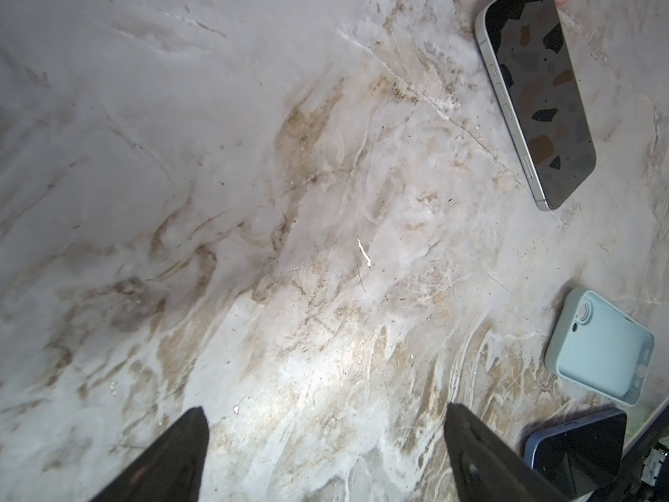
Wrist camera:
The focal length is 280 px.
- How far from the phone at (549, 109) is the table at (323, 218) (cm)?
- roughly 19.1 cm
- How far from pixel (43, 383) is pixel (471, 437) (cm)?
- roughly 17.2 cm
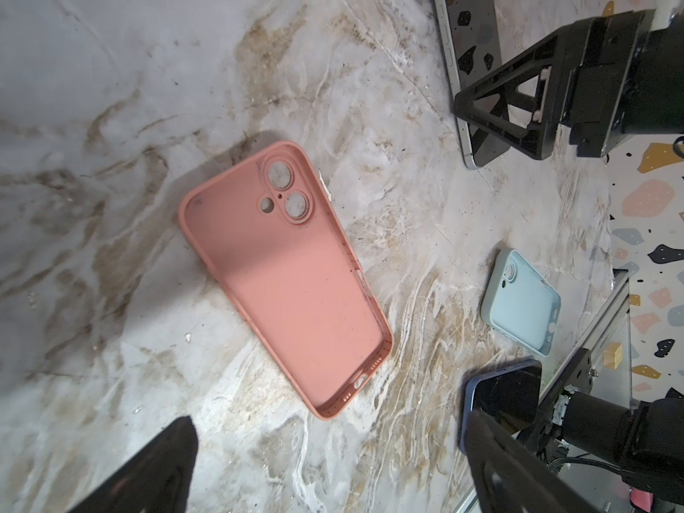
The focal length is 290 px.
- How far from the pink phone case at (287, 284) is pixel (142, 315) (cm)?
- roughly 7.3 cm
- How far from pixel (635, 269) is pixel (194, 196) (cm)?
- roughly 70.8 cm
